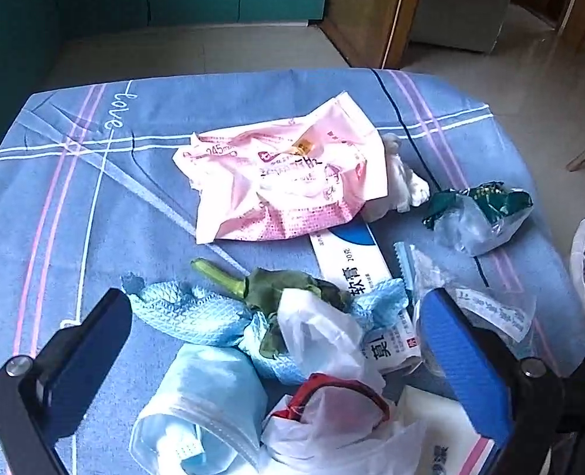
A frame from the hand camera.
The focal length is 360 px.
Input: The ointment box at (351, 263) or the blue cloth at (195, 313), which one's closer?
Output: the blue cloth
Input: Which one is closer up, the blue striped tablecloth at (13, 237) or the blue face mask at (201, 419)?
Output: the blue face mask
Input: how far is the ointment box at (351, 263) from the point at (279, 20) in real life
Round it.
Output: roughly 169 cm
Input: how far the point at (112, 233) from the blue face mask at (201, 419)
Round it.
Output: roughly 16 cm
Input: What depth would a depth sensor at the camera report for the point at (214, 398)? Round it.
Output: roughly 14 cm
Input: Of the pink wrapper at (283, 178) and the green stem at (265, 284), which sits deeper in the scene?
Output: the pink wrapper
Input: Distance from camera: which is greater, the point at (454, 225) or the point at (277, 51)?
Output: the point at (277, 51)
